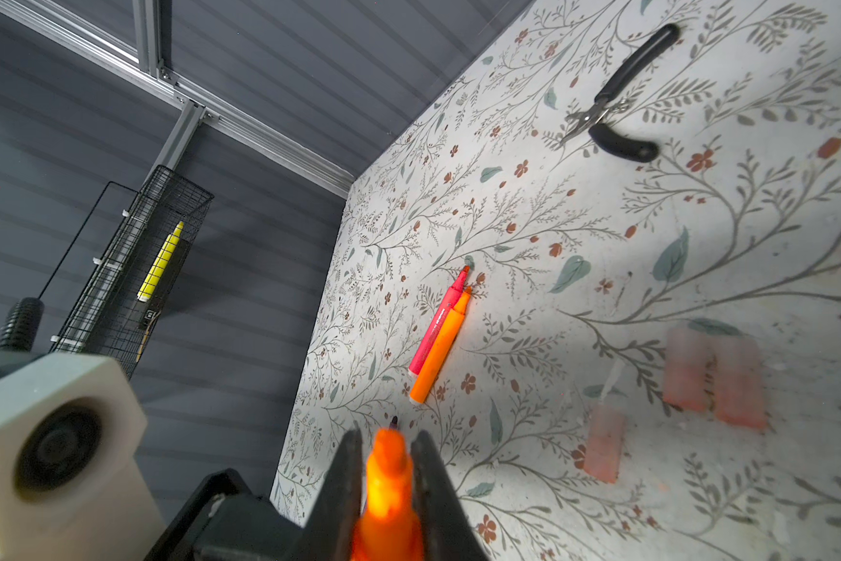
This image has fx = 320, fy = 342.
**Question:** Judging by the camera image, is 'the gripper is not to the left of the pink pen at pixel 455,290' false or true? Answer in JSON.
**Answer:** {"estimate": "false"}

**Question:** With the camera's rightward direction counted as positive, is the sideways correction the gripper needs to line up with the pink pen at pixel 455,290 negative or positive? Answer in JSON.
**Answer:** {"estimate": "positive"}

